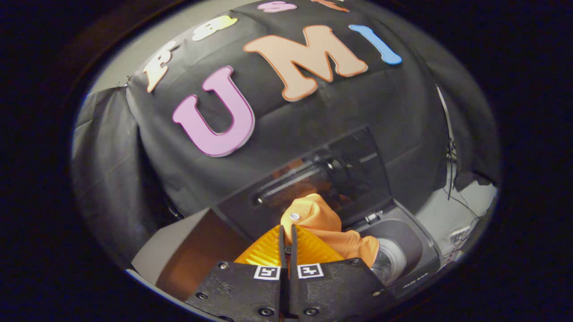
Give me the depth of pixel [358, 186]. I need it in mm. Number only.
293
What depth would a depth sensor at the camera report for pixel [397, 124], in mm? Number only.
431
the depth at pixel [277, 271], in mm? Number only.
61
Range to pixel [185, 94], in mm? Number only.
386
Is distance camera to pixel [394, 162] smaller than 200 millimeters? Return a boolean.
False
How far do you reckon pixel [394, 162] is from pixel [277, 271], in mm? Number only.
616
At what distance from the camera does pixel [186, 199] appear, in mm? Number only.
571
